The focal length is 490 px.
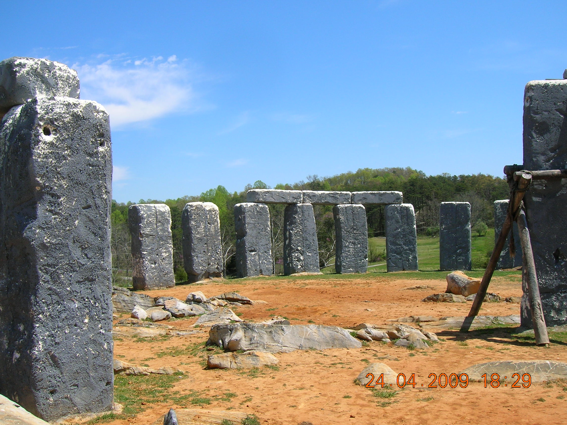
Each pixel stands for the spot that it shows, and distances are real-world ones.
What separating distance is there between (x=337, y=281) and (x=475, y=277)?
3405 millimetres

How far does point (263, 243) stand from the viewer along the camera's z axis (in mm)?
14648

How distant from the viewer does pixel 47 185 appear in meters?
3.48

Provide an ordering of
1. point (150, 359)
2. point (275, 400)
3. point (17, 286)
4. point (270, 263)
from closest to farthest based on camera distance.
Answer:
1. point (17, 286)
2. point (275, 400)
3. point (150, 359)
4. point (270, 263)

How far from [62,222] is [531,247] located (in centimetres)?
525

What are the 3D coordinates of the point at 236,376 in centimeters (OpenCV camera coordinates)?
(-48, 167, 498)

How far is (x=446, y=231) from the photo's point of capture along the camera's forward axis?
15.2m

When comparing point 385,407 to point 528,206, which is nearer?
point 385,407

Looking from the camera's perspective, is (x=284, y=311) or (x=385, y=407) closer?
(x=385, y=407)

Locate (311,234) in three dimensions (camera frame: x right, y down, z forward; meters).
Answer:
(0.85, 0.67, 15.02)

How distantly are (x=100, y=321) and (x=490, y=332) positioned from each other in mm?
5060

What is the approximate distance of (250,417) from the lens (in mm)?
3740

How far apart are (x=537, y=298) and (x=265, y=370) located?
3271mm

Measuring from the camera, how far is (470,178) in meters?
40.0

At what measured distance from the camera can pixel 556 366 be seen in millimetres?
4563

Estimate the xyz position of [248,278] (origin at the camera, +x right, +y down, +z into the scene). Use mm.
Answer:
(-976, 1866, 13765)

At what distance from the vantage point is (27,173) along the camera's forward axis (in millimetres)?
3431

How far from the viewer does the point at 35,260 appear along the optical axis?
3423mm

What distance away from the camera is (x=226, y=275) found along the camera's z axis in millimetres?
25546

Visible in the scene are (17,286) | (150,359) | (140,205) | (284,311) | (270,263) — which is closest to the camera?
(17,286)

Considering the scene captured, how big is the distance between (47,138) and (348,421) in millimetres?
3043

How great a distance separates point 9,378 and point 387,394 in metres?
3.00
